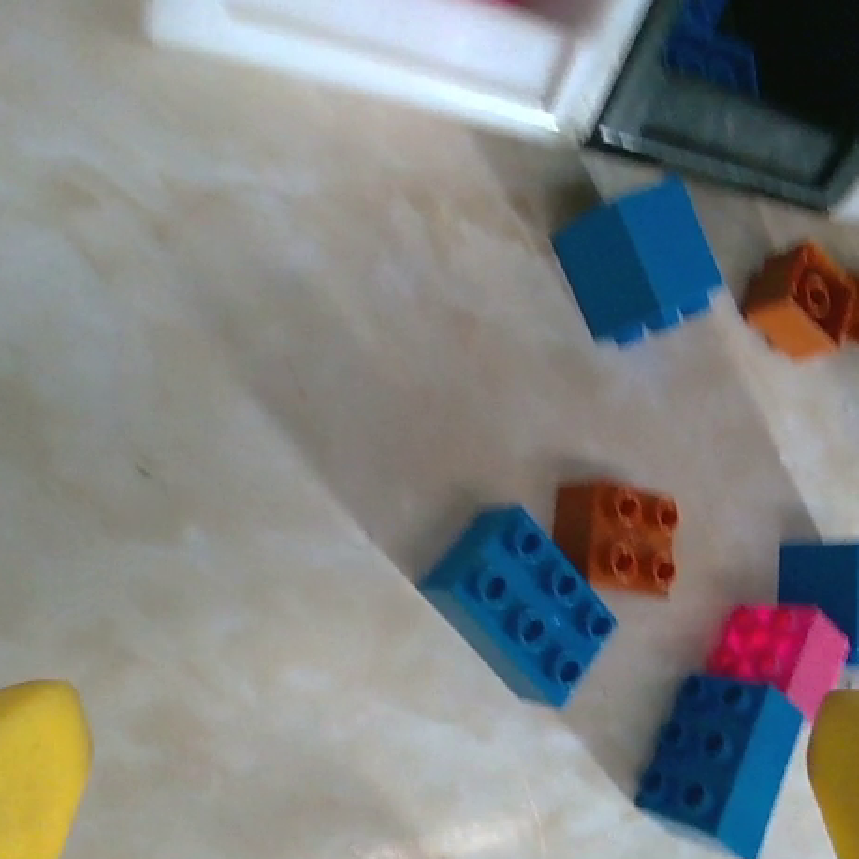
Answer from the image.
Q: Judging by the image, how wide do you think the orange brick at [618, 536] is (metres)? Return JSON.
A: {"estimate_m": 0.036}
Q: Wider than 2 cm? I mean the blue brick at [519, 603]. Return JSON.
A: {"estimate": true}
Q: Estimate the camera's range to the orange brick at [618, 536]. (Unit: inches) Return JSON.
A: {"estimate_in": 8.5}
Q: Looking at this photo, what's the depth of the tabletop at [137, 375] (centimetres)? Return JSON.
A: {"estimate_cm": 17.6}
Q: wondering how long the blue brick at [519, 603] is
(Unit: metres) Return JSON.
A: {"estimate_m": 0.050}
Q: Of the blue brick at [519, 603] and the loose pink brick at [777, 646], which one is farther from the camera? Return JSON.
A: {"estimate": "loose pink brick"}
